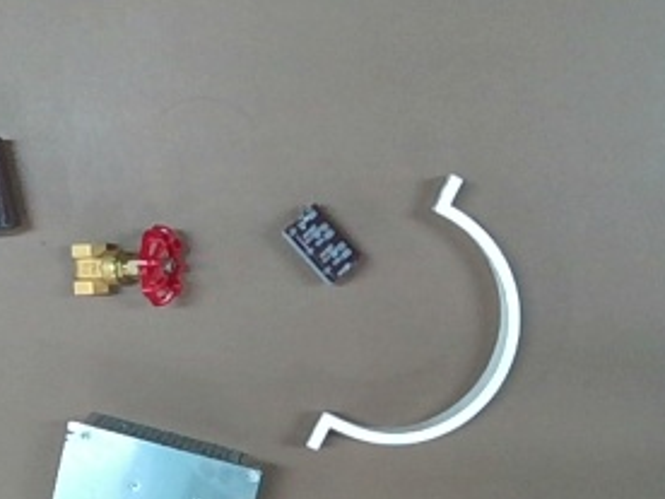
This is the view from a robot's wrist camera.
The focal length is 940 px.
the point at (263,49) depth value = 620 mm
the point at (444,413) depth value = 629 mm
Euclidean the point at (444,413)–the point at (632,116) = 225 mm
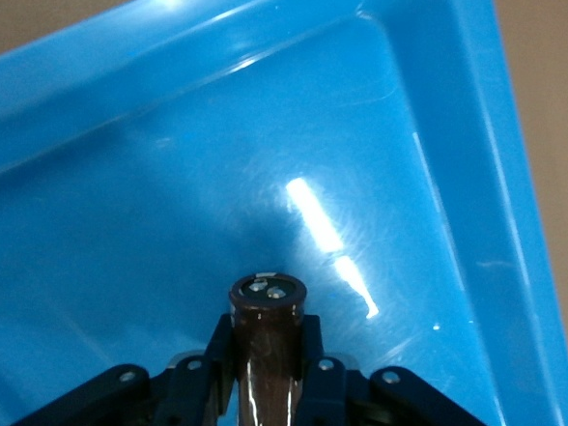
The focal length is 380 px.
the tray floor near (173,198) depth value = 142 mm
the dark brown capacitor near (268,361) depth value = 135 mm
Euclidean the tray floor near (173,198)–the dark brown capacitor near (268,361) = 70 mm
